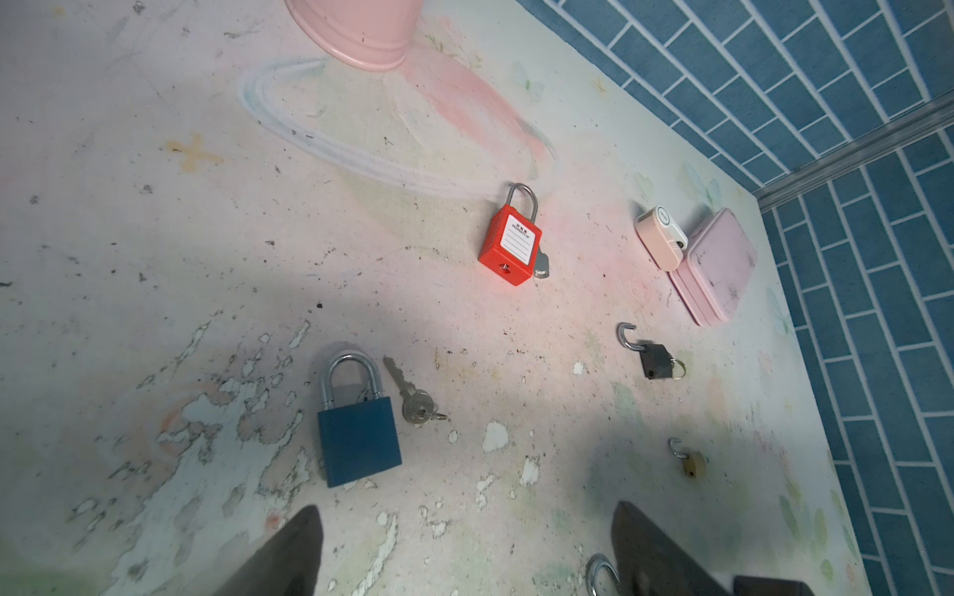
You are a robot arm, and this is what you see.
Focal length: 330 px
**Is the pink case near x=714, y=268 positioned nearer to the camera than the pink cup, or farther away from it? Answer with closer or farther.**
farther

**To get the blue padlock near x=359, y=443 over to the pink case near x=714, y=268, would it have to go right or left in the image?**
right

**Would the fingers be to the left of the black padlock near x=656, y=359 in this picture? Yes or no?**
Yes

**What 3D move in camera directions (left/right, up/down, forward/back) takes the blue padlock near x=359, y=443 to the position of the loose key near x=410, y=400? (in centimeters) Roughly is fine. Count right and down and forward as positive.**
(+2, -1, +3)

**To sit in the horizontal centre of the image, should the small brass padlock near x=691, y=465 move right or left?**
left

